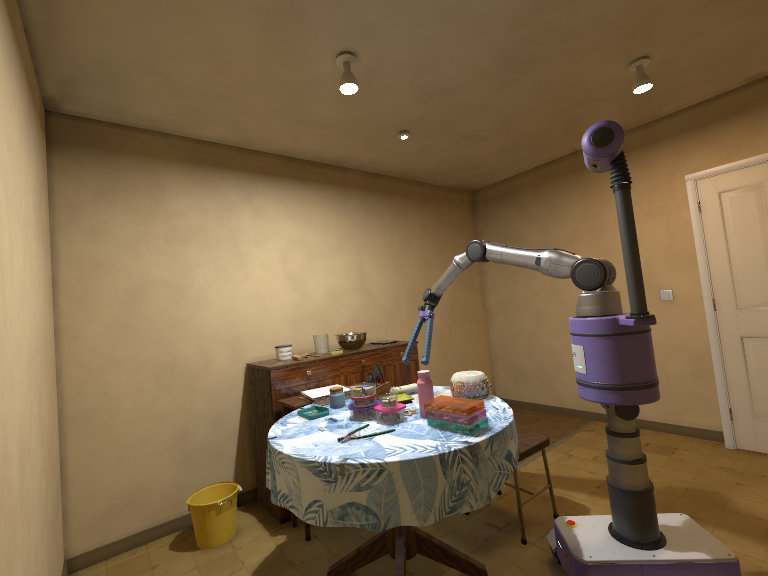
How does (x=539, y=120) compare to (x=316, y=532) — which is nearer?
(x=316, y=532)

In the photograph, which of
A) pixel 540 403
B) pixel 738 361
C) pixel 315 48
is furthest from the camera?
pixel 540 403

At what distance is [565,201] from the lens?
11.892ft

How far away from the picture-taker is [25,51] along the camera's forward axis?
157.6 centimetres

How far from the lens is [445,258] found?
4075 millimetres

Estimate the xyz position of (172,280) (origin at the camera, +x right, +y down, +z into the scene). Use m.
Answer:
(-1.405, -0.050, 2.417)

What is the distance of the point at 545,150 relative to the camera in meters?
3.440

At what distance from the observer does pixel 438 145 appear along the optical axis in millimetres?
3104

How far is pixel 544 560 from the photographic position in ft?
5.649

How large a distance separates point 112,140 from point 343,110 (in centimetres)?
147.2

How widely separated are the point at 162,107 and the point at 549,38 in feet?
7.377

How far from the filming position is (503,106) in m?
2.576

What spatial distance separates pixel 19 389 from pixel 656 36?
3261mm

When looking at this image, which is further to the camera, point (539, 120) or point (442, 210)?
point (442, 210)

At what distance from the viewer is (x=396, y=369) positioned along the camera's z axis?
288.8 centimetres

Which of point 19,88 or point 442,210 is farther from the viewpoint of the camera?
point 442,210

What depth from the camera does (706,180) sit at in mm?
2704

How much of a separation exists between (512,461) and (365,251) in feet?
7.691

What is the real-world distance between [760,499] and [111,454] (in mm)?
3697

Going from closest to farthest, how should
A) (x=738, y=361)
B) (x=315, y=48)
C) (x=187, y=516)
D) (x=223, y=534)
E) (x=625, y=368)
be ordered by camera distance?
(x=625, y=368) → (x=315, y=48) → (x=223, y=534) → (x=187, y=516) → (x=738, y=361)

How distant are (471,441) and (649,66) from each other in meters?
2.548

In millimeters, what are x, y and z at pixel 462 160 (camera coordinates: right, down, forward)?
(752, -1221, 3485)

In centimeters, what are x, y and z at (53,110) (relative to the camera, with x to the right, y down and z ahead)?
(-193.3, -103.8, 212.8)
